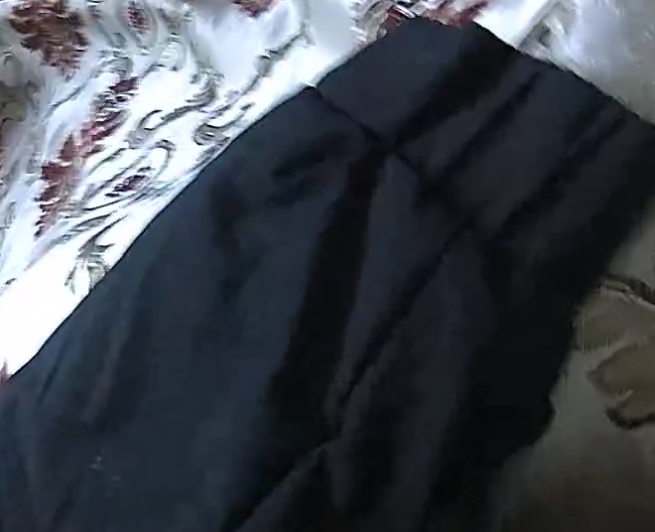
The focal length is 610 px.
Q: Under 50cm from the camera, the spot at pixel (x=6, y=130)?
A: No.
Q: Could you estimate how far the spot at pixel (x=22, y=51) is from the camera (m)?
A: Roughly 0.700m.
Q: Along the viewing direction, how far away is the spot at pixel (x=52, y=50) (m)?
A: 0.670m from the camera.
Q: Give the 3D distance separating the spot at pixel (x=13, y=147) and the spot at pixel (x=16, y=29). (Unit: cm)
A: 17.4cm or so.
